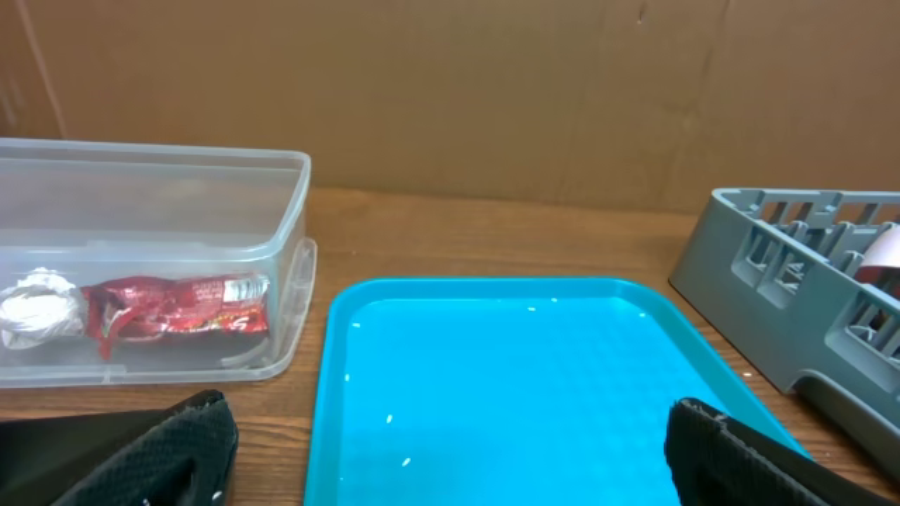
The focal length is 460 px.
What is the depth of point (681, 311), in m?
0.434
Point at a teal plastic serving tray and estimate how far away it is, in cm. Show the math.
Location: (504, 384)
Edge pixels: (318, 392), (750, 392)
Size in the image = 750 - 318 = 432 px
True size ≈ 30.0 cm
Depth = focal length · true size / size in the image = 460 · 30.0 / 432 = 31.9 cm
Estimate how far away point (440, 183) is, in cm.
61.4
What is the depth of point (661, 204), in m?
0.638
